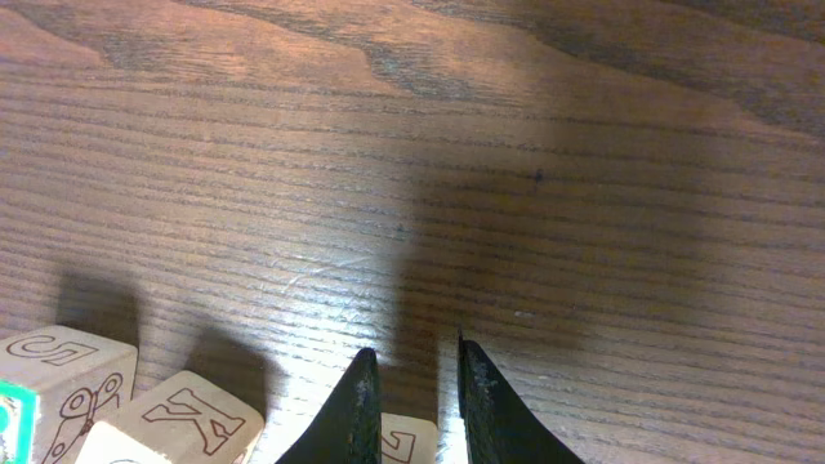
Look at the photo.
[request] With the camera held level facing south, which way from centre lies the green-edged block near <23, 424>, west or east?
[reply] east
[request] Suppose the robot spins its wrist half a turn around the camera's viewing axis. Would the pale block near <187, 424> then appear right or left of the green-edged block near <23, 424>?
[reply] left
